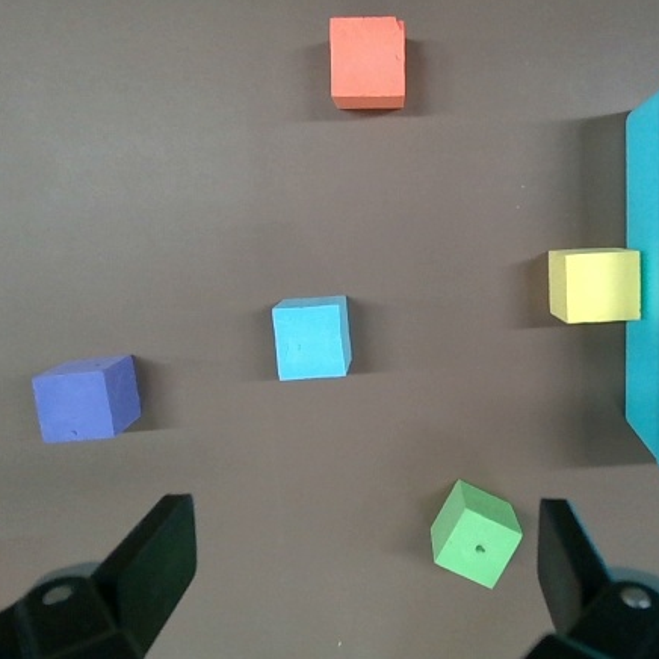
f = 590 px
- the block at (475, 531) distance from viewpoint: 52.3 cm
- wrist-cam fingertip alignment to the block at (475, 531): right: 7.2 cm, then down: 18.9 cm
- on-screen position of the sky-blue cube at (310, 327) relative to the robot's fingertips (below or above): above
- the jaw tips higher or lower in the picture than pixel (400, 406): lower
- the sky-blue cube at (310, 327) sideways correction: left: 7.1 cm
